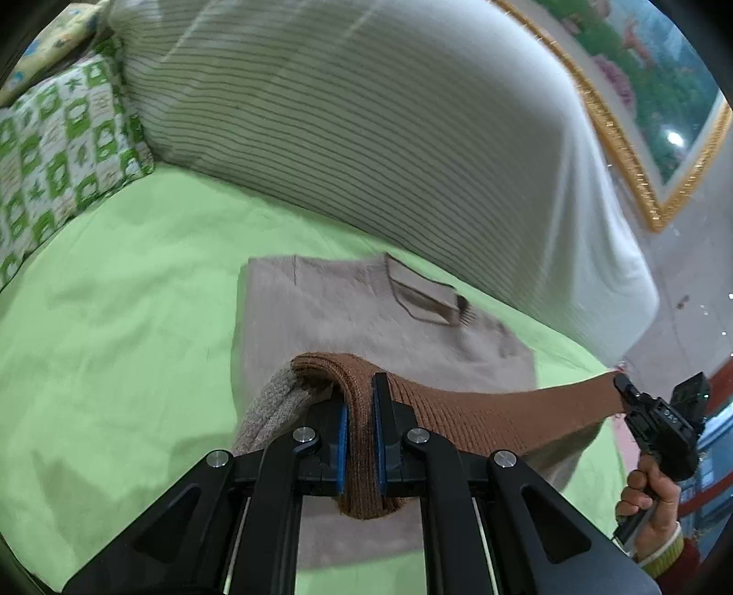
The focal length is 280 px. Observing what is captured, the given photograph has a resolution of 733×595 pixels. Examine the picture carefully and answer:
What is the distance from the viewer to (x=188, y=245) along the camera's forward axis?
0.250 metres

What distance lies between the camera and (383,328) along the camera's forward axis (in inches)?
12.25

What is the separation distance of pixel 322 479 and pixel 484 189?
0.338 metres

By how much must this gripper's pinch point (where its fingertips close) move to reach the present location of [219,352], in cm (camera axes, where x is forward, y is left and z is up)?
(10.1, 13.1, -0.8)

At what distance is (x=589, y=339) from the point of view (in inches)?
21.66

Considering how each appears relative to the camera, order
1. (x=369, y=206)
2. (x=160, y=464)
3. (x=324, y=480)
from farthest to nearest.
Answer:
(x=369, y=206), (x=160, y=464), (x=324, y=480)

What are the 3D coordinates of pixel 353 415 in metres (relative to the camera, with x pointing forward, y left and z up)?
(0.095, 0.003, -0.039)

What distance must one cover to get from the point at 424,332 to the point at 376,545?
0.821 feet

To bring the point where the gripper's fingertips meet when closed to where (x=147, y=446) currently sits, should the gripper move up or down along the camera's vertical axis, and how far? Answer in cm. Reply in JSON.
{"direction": "down", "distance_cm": 8.2}

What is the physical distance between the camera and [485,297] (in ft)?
1.401

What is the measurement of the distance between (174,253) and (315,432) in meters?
0.259

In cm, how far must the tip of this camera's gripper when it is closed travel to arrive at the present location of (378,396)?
3.3

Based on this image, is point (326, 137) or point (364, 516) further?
point (326, 137)

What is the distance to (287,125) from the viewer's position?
0.899 feet

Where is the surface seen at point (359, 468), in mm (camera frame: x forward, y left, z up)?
(89, 1, -59)

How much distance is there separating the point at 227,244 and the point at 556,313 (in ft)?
1.909

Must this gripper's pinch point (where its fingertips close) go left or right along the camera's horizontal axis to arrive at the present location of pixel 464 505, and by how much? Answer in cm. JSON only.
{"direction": "right", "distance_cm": 2.4}

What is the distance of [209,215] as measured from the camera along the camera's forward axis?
27.1 cm

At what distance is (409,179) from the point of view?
1.004 feet

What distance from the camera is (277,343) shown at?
0.792ft

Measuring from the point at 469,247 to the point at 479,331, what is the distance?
123mm

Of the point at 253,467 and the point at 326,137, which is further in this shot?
the point at 326,137

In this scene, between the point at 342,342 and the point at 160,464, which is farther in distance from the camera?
the point at 342,342

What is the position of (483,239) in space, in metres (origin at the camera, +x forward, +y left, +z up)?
(0.358, -0.167, 0.091)

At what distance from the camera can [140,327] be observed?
0.655 ft

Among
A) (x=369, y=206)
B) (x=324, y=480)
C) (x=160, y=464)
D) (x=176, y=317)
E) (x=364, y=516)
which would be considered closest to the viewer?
(x=324, y=480)

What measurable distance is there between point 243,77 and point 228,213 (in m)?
0.169
